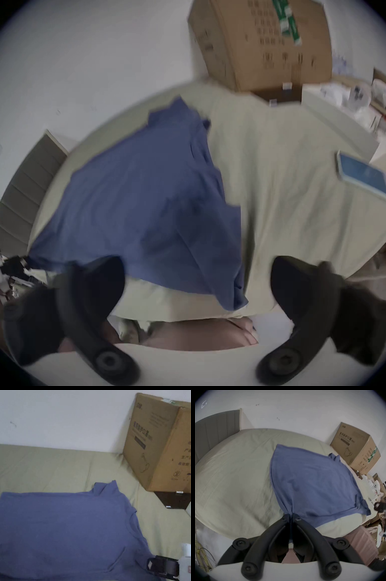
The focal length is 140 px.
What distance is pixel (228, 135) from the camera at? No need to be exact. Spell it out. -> Two hundred ninety-six millimetres.
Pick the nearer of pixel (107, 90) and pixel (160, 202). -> Pixel (160, 202).
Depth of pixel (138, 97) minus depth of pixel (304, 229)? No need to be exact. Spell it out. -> Seven hundred forty-two millimetres.
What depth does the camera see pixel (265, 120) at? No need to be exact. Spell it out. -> Two hundred eighty-nine millimetres.
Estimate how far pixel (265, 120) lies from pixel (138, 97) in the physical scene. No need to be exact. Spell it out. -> One thousand eight millimetres.
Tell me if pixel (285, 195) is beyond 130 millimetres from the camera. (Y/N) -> Y.
